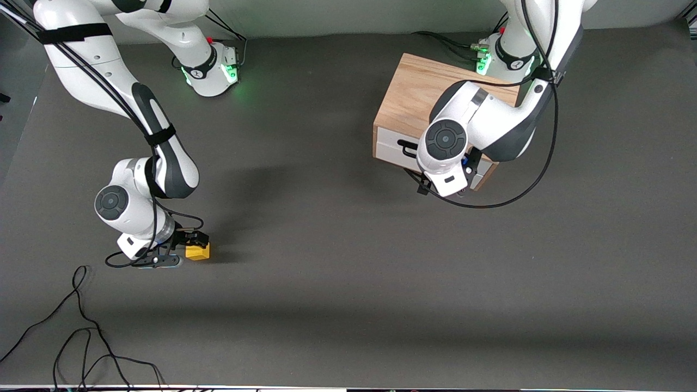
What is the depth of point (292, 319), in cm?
99.4
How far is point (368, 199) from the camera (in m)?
1.109
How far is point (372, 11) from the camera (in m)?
1.250
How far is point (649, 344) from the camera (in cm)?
92.6
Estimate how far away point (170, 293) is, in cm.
102.8
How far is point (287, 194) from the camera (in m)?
1.126
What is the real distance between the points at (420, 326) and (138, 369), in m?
0.774
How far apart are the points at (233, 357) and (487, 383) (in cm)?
67.3
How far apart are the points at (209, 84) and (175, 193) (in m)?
0.587
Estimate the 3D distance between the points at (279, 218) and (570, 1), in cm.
86.9
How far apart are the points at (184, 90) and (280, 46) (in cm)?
38.6
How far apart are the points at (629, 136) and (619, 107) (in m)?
0.109
